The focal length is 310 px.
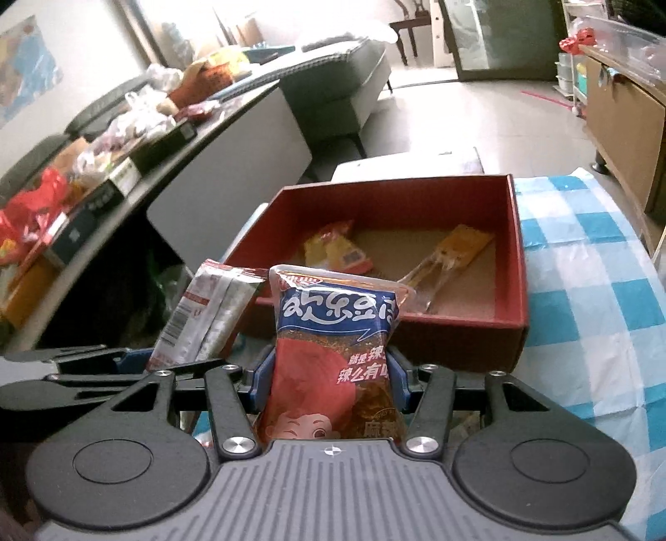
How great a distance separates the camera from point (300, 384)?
11.4 cm

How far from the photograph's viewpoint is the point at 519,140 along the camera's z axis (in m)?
0.868

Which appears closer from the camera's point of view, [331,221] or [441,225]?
[441,225]

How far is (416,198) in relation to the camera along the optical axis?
0.332m

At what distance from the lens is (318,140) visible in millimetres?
1020

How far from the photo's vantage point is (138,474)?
0.041 m

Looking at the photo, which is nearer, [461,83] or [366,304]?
[366,304]

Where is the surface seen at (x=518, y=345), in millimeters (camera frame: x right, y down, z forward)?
(125, 42, 179)

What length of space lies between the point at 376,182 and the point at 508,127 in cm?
99.1

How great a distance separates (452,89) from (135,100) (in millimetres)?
1677

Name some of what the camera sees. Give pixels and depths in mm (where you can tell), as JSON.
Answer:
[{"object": "yellow-red packet", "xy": [337, 249], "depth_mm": 343}, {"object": "tablecloth", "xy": [590, 291], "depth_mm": 221}, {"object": "red cardboard box", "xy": [518, 249], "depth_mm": 202}, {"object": "grey sofa", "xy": [341, 83], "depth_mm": 827}, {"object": "orange-clear packet", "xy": [450, 258]}, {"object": "red-and-blue snack bag", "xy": [333, 354], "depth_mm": 123}]

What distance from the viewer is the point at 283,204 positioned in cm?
38.4

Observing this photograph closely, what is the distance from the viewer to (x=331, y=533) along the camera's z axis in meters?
0.035

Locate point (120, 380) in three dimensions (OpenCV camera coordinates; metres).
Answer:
(-0.092, 0.043, 0.108)

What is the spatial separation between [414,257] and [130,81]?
232.7cm

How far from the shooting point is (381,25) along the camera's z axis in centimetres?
101.6

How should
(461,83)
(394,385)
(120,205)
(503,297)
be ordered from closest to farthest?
1. (394,385)
2. (503,297)
3. (120,205)
4. (461,83)

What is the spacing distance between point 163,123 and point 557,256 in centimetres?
89.7
